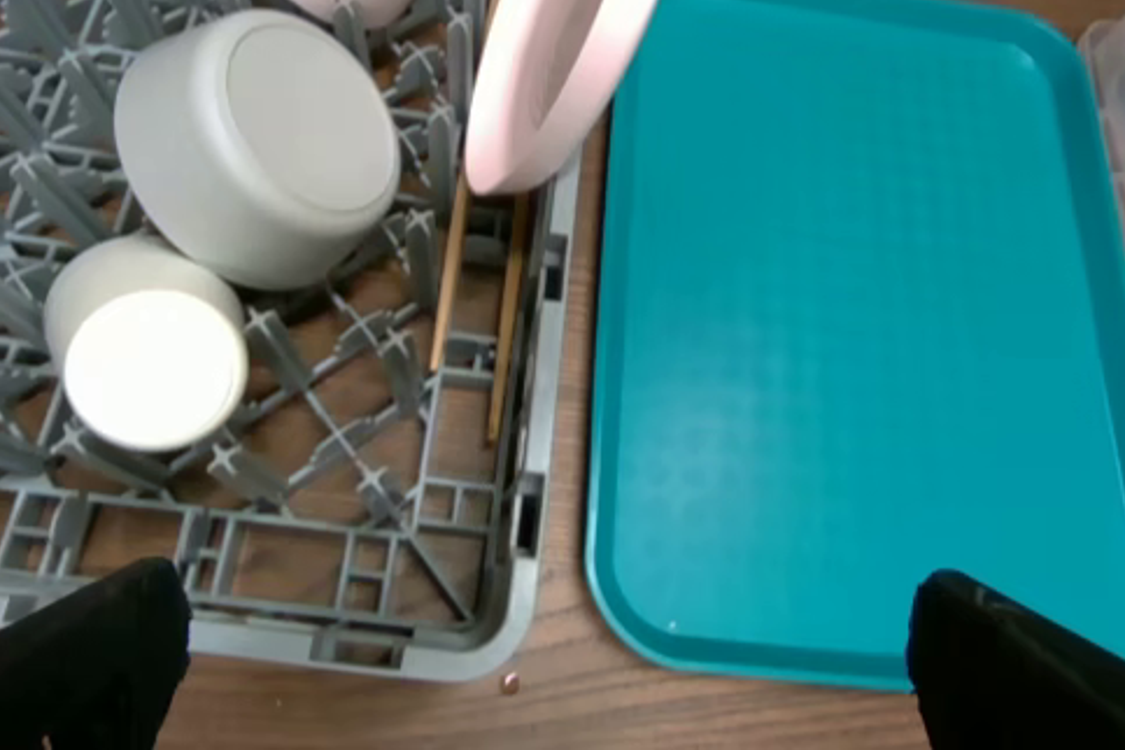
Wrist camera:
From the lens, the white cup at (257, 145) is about 0.279 m away.
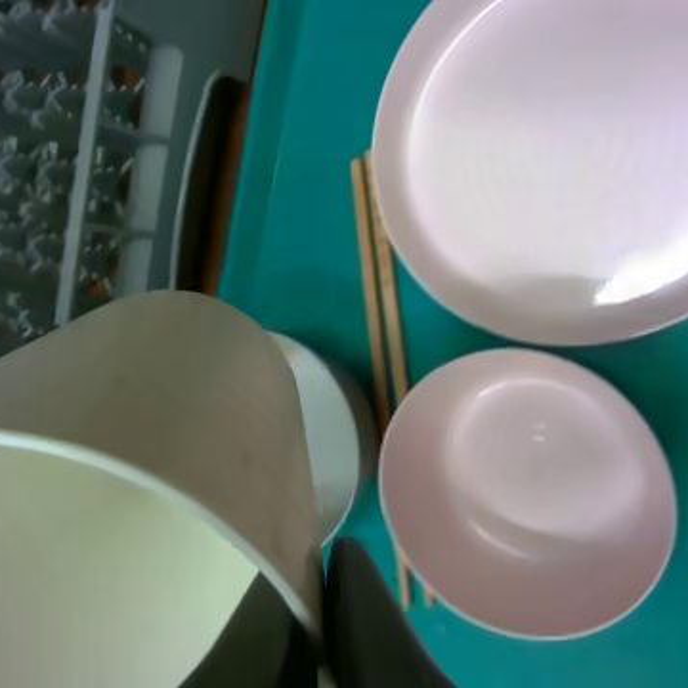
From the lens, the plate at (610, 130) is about 0.272 m away.
